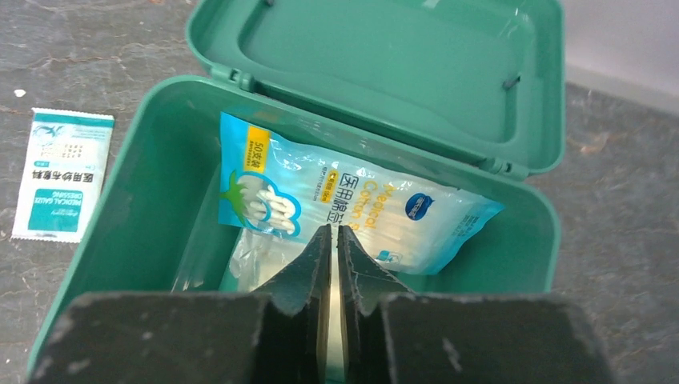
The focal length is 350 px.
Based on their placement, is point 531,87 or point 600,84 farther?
point 600,84

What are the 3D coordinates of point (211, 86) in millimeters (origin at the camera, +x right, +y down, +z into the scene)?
(-61, -51, 166)

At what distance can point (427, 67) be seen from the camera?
0.745 ft

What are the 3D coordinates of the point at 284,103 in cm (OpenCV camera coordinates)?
(-2.8, -4.7, 18.2)

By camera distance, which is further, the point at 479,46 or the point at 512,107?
the point at 479,46

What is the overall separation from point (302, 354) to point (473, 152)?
15.7 cm

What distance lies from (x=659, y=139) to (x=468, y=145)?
28.9 centimetres

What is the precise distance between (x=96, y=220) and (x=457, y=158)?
17.7 cm

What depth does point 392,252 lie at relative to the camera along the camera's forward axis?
0.807ft

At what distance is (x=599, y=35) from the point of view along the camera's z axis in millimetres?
309

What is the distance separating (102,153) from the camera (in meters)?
0.274

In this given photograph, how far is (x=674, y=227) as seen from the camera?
0.323 m

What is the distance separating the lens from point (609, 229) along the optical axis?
315 millimetres

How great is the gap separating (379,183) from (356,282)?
130mm

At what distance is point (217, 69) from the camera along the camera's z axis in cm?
16.2

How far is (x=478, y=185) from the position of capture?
19.1cm

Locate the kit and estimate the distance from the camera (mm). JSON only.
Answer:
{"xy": [136, 200], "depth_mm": 173}

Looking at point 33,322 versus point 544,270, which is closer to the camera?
point 544,270
